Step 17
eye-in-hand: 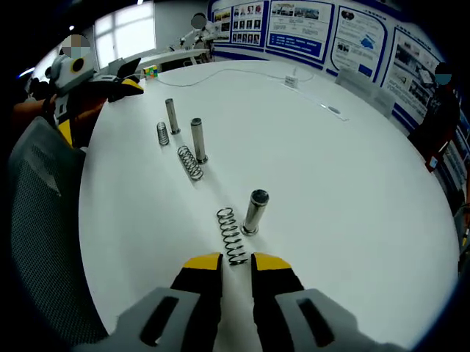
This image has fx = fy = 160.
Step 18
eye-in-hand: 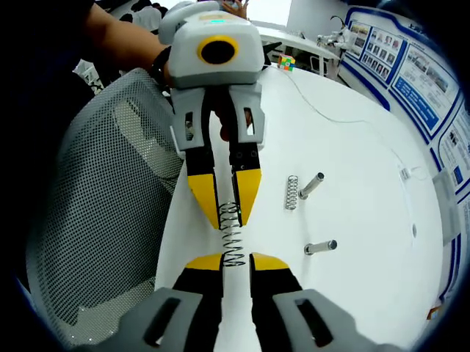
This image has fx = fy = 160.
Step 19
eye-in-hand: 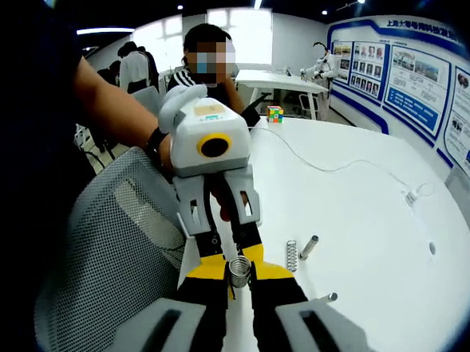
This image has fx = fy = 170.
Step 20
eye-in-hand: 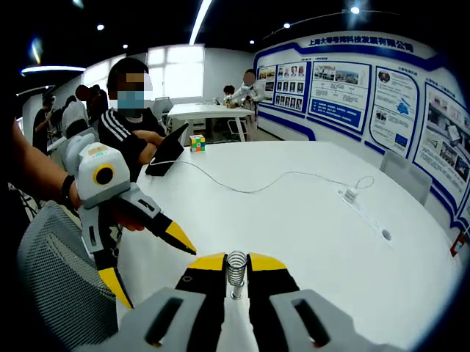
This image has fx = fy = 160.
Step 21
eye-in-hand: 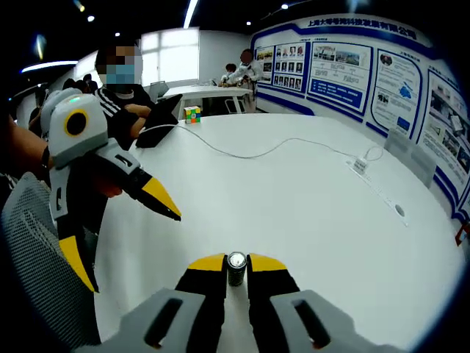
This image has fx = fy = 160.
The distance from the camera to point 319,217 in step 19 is 288mm.
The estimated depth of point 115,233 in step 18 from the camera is 146mm.
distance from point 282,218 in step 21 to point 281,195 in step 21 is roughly 51mm
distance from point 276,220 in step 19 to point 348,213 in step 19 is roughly 164mm
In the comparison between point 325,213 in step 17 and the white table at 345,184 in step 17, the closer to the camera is point 325,213 in step 17.
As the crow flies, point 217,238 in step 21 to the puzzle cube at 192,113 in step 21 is 490mm.
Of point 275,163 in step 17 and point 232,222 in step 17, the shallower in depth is point 232,222 in step 17.
